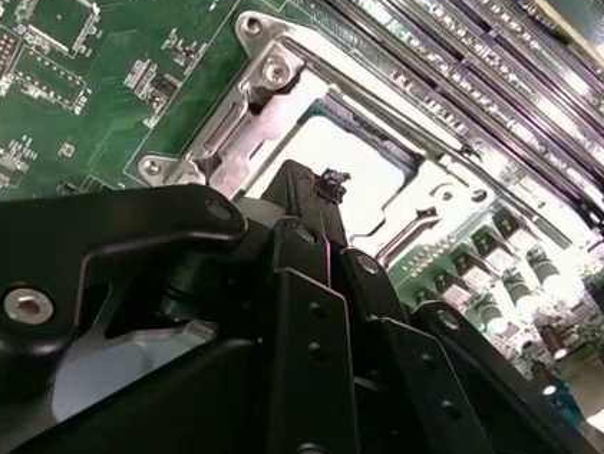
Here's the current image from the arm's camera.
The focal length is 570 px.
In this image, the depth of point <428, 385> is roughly 3 in.
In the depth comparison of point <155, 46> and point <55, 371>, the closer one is point <55, 371>.
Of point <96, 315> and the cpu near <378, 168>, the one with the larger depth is the cpu near <378, 168>.
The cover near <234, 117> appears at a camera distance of 7 in.
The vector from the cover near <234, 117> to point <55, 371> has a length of 4 in.
